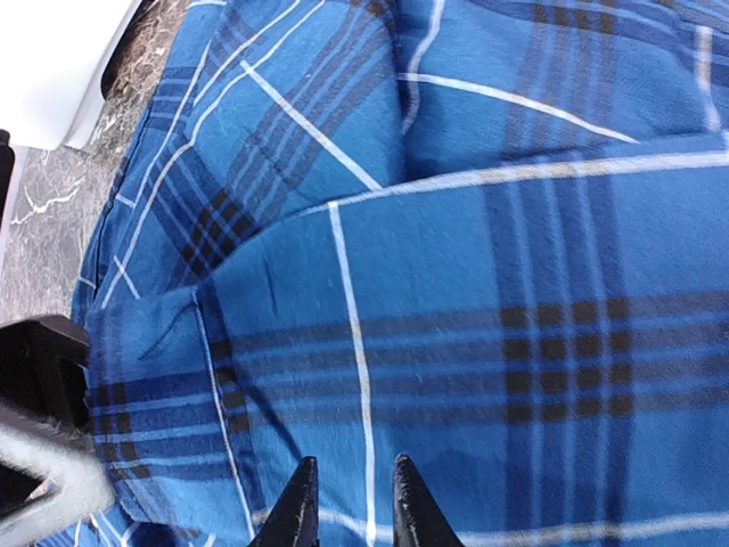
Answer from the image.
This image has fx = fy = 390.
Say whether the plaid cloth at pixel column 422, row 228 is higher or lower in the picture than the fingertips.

higher

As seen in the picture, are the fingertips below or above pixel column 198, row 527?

above

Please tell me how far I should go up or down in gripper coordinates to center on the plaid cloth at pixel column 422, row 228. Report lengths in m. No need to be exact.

up by 0.05 metres

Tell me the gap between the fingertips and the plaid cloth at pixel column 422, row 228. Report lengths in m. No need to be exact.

0.07 metres

